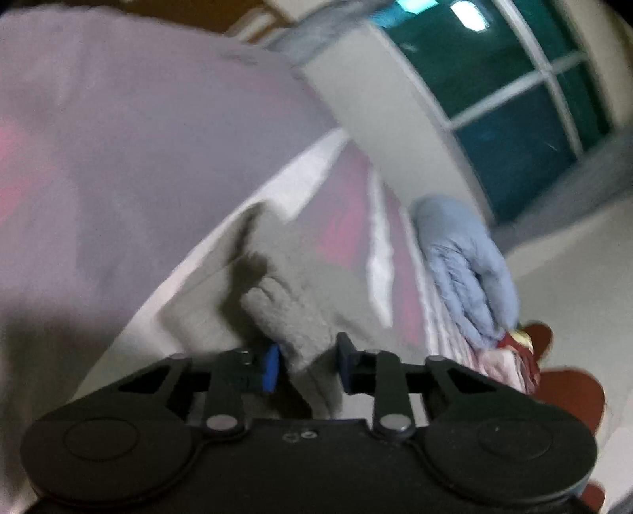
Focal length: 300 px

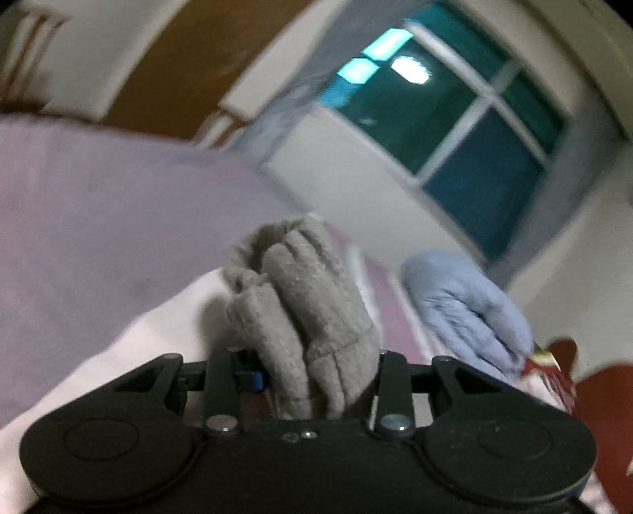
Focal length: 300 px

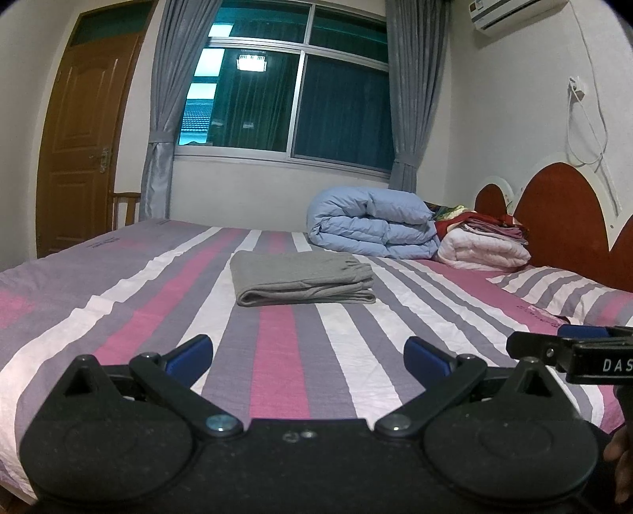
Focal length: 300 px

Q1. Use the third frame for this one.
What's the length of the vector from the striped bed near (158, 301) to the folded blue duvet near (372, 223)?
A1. 87.4 cm

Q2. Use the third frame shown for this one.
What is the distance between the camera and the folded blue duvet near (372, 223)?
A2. 113.4 cm

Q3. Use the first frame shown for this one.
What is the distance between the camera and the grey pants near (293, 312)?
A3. 15.4 cm

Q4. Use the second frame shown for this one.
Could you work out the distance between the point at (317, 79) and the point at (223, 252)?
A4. 141.5 cm

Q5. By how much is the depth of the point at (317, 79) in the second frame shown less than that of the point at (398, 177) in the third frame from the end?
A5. 26.5 cm

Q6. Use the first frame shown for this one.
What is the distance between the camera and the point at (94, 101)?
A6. 14.6 cm

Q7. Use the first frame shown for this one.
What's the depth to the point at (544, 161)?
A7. 140.3 cm

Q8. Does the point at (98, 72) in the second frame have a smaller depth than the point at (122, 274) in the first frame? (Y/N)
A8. N

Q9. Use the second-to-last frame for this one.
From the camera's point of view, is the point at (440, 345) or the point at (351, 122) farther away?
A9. the point at (351, 122)

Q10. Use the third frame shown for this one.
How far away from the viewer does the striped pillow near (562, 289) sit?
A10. 68.0 cm

